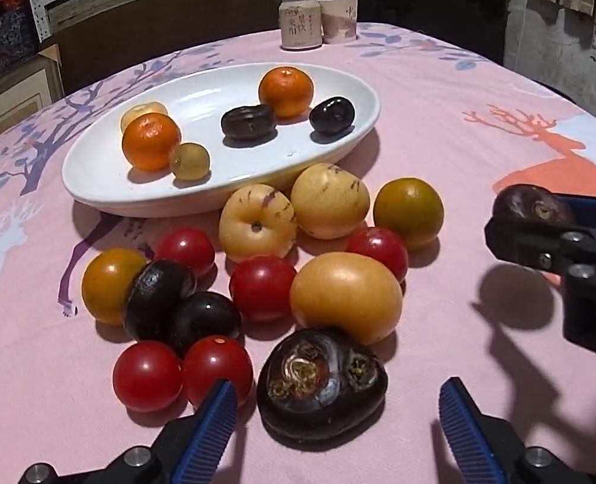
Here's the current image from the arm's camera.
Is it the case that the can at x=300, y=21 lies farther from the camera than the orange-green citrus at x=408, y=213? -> yes
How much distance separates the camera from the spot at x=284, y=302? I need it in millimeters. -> Approximately 151mm.
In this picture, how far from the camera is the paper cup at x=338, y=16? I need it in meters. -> 0.511m, roughly.
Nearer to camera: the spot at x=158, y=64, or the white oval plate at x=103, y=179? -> The white oval plate at x=103, y=179.
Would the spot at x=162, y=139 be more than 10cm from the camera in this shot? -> yes
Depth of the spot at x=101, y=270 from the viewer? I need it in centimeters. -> Depth: 15.6cm.
